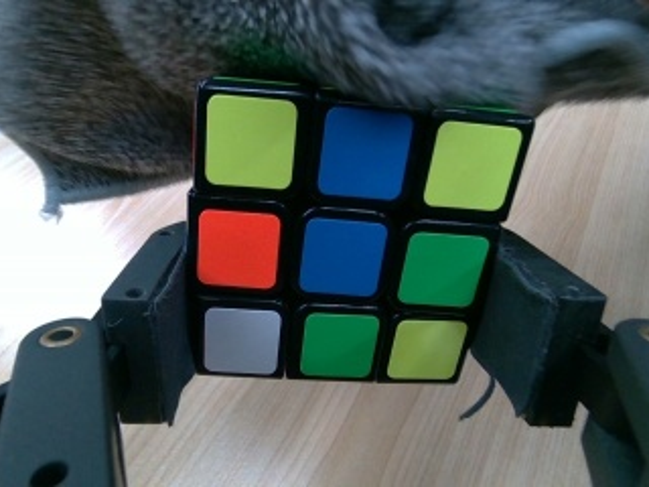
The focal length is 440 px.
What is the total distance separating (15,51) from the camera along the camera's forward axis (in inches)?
4.00

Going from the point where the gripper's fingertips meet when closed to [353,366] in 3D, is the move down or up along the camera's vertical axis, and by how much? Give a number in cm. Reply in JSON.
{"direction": "down", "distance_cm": 1.8}

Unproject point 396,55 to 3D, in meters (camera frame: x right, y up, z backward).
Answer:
(0.012, 0.032, -0.075)

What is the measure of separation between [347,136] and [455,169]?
0.067 ft

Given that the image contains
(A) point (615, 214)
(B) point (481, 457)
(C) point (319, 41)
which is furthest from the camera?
(A) point (615, 214)

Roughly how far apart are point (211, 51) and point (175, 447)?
0.15 metres

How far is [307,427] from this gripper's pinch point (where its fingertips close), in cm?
8.3

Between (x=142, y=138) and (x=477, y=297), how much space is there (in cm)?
9.3

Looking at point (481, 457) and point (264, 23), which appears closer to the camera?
point (264, 23)

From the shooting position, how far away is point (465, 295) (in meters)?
0.09

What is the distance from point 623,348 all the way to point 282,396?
13.4cm

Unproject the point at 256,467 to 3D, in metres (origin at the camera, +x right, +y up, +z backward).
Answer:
(-0.025, -0.082, -0.159)

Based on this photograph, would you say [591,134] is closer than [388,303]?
No

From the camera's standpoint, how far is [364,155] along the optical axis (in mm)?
81

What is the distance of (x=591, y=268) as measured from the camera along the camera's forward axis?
0.20m

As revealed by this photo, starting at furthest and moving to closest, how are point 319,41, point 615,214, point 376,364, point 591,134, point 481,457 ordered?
point 591,134 > point 615,214 > point 481,457 > point 376,364 > point 319,41

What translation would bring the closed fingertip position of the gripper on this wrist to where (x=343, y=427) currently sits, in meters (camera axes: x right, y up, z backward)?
(0.008, -0.061, -0.052)

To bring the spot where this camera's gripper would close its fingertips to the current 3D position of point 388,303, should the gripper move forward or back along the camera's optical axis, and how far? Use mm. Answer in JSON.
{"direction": "back", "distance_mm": 23}

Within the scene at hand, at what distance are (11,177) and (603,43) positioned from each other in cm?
41.2

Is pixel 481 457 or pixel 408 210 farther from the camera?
pixel 481 457

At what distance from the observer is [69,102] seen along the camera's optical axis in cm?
10.8

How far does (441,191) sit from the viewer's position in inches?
3.29

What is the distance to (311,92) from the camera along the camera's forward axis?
77 mm

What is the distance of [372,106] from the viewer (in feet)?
0.25

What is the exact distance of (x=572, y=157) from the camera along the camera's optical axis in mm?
260

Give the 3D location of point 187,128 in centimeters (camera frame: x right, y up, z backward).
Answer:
(-3.8, 3.2, -11.8)

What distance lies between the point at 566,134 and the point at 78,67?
0.27 metres
